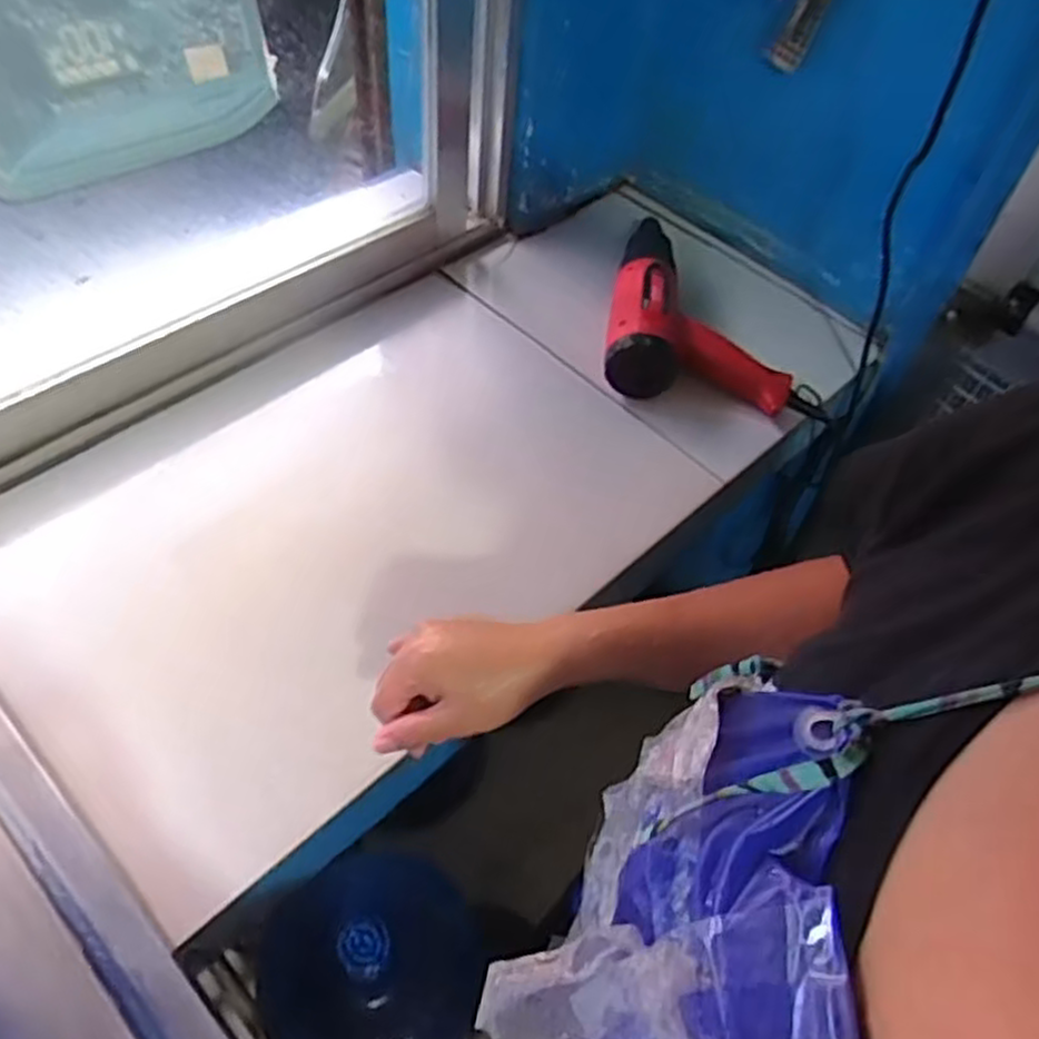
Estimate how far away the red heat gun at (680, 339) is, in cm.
88.2
